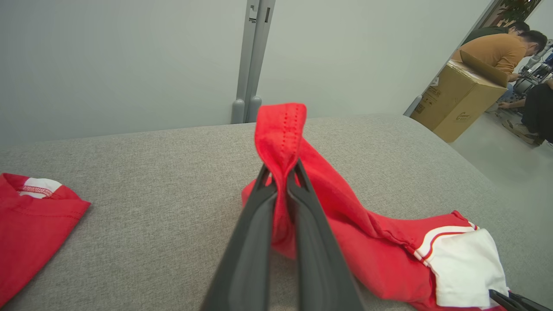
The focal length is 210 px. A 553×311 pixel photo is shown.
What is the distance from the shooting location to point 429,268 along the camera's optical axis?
230 millimetres

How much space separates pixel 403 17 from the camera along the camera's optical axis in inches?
24.15

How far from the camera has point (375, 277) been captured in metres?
0.200

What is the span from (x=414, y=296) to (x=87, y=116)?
0.636 meters

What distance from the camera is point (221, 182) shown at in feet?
0.875

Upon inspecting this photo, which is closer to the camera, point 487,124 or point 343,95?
point 343,95

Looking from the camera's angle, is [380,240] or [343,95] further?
[343,95]

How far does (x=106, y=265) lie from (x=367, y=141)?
418 mm

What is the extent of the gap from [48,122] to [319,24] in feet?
2.160

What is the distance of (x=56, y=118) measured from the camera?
419 mm

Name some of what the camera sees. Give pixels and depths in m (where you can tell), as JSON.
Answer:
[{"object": "grey post", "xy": [253, 56], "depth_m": 0.552}, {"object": "cardboard box", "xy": [458, 103], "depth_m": 0.879}, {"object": "cloth", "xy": [345, 216]}]

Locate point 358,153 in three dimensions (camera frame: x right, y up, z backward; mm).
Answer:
(149, -9, -374)

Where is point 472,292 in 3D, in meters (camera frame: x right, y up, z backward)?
(0.213, -0.155, -0.213)

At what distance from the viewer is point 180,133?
325 millimetres

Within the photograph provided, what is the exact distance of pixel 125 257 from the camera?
0.187 meters

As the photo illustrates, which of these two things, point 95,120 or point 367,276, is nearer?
point 367,276

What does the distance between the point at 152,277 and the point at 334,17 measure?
0.644 meters

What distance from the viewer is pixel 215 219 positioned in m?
0.231
